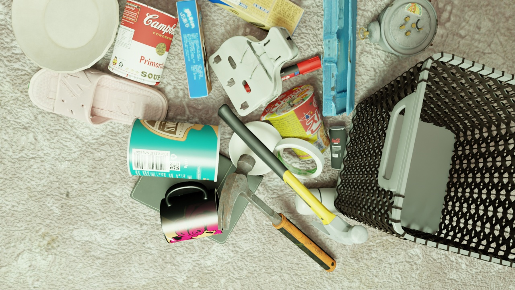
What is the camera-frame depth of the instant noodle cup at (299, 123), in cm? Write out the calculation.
Edges: (280, 94), (311, 158)
Physical size parallel to the image plane ≈ 12.9 cm
Size in pixels = √((311 - 280)² + (158 - 94)²) = 71 px
Focal length ≈ 370 px
Distance from the camera = focal length · physical size / size in pixels = 370 · 12.9 / 71 = 67.2 cm
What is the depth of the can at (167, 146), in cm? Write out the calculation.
Edges: (127, 147), (219, 153)
Physical size parallel to the image plane ≈ 15.8 cm
Size in pixels = √((219 - 127)² + (153 - 147)²) = 92 px
Distance from the camera = focal length · physical size / size in pixels = 370 · 15.8 / 92 = 63.5 cm
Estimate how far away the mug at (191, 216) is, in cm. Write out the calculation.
Edges: (160, 212), (217, 212)
Physical size parallel to the image plane ≈ 10.3 cm
Size in pixels = 217 - 160 = 57 px
Distance from the camera = focal length · physical size / size in pixels = 370 · 10.3 / 57 = 66.9 cm
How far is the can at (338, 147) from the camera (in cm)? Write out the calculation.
Edges: (337, 125), (339, 169)
Physical size parallel to the image plane ≈ 8.6 cm
Size in pixels = √((339 - 337)² + (169 - 125)²) = 44 px
Distance from the camera = focal length · physical size / size in pixels = 370 · 8.6 / 44 = 72.3 cm
